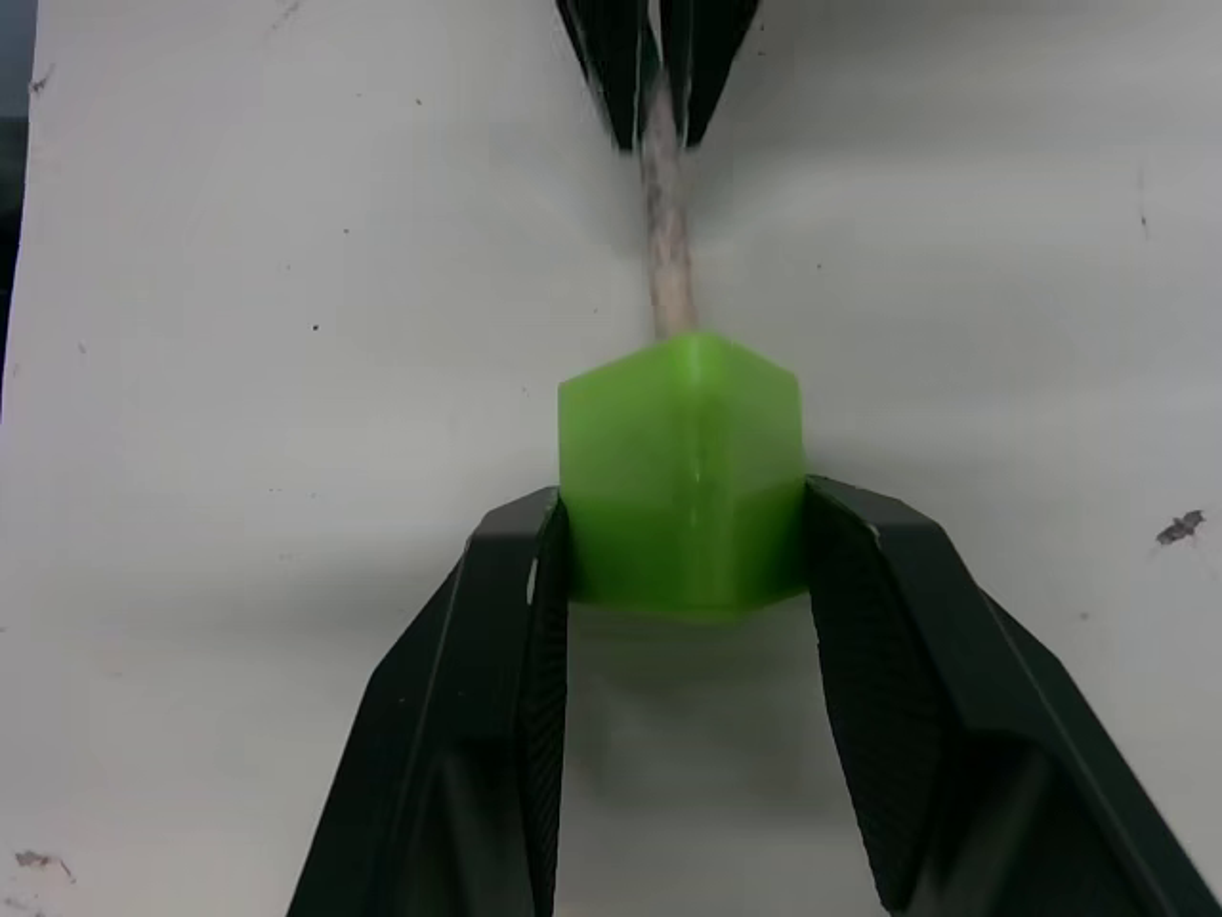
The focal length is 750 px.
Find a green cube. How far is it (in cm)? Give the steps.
Location: (680, 434)
Edges: (682, 335), (682, 618)
Span in pixels = 618 - 335 = 283 px
Physical span ~ 2.9 cm
Depth = focal length * physical span / span in pixels = 750 * 2.9 / 283 = 7.7 cm
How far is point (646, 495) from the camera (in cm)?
8.1
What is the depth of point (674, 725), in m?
0.090
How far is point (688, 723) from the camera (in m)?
0.090
